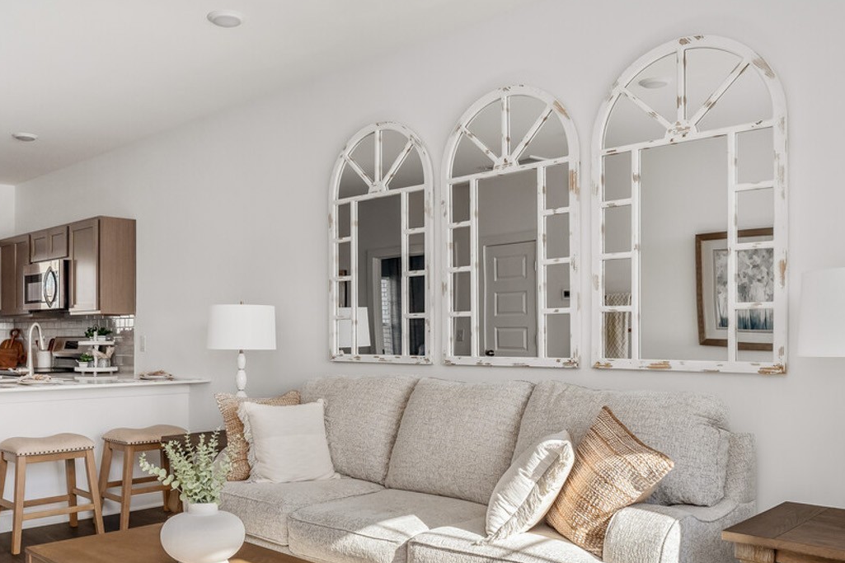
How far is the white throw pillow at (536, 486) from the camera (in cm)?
282.6
